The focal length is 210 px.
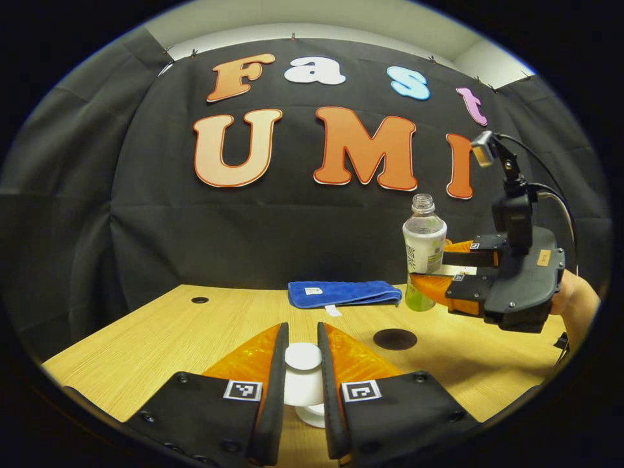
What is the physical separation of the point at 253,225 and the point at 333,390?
0.627 m

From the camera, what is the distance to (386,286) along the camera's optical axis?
61.6cm

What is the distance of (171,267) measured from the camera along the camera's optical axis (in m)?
0.631

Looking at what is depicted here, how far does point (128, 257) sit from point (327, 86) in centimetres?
102.5

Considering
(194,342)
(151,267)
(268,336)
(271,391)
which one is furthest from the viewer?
(151,267)

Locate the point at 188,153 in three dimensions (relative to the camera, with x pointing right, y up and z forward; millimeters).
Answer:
(-419, 321, 575)

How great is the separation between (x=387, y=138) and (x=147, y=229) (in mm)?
913

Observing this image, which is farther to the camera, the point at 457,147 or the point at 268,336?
the point at 457,147

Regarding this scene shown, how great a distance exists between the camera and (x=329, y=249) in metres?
0.677

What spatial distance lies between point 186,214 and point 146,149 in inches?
13.08

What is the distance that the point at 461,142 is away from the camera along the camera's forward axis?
616mm

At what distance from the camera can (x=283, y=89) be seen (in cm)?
57.8

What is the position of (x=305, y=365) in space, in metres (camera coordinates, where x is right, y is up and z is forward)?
(-0.002, -0.079, 0.090)

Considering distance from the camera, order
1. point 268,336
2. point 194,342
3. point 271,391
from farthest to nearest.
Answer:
point 194,342 > point 268,336 > point 271,391

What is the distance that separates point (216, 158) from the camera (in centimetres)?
59.4

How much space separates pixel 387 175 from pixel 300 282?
50.4 cm

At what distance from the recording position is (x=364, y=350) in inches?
3.93

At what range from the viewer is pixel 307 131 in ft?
2.001

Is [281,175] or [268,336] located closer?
[268,336]

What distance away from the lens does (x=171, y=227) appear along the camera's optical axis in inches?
23.80

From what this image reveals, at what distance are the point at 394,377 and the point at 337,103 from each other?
2.624ft

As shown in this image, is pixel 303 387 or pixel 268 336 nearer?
pixel 303 387

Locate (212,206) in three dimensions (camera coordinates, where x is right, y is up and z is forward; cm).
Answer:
(-32.7, 10.5, 62.3)
